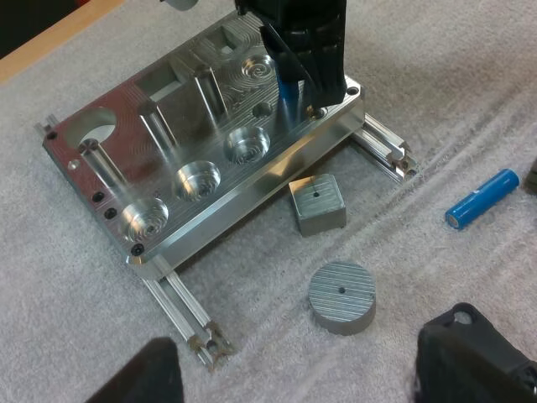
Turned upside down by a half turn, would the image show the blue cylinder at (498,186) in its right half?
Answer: No
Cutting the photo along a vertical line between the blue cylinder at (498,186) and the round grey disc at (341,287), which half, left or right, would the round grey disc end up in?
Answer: Left
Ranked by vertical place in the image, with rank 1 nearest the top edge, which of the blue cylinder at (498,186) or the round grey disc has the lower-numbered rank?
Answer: The blue cylinder
